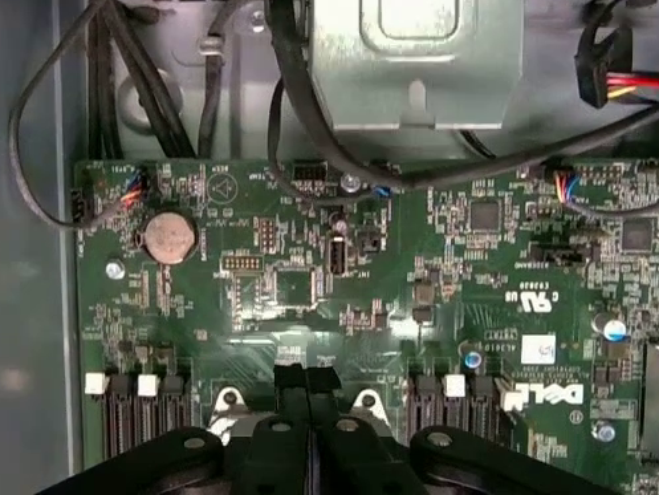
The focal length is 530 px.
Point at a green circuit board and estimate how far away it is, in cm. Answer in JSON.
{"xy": [385, 288], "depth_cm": 20.7}
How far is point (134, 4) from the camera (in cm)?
21.0
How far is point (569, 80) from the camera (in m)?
0.211
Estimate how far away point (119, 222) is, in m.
0.211
